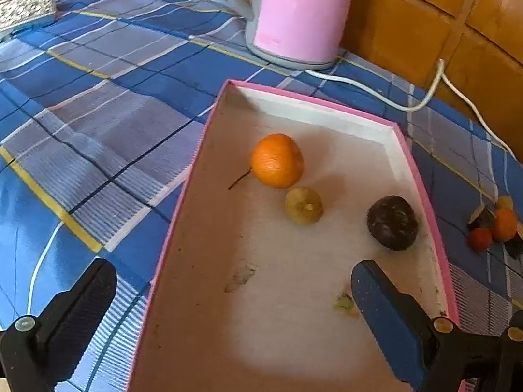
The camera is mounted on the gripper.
(1) Report the depth value at the tray @ (348,193). In inches, please.
Solution: From where the picture was taken, the tray @ (348,193) is about 9.4 inches away.
(2) Let's figure out how wide the small yellow-green fruit @ (303,206) is. In inches, please.
Solution: The width of the small yellow-green fruit @ (303,206) is 1.1 inches.
(3) Camera distance of the dark round fruit @ (391,223)? In inches, please.
Solution: The depth of the dark round fruit @ (391,223) is 7.6 inches.
(4) What's the range from the camera to the small yellow-green fruit @ (303,206)? In inches, please.
Solution: The estimated depth of the small yellow-green fruit @ (303,206) from the camera is 7.7 inches.
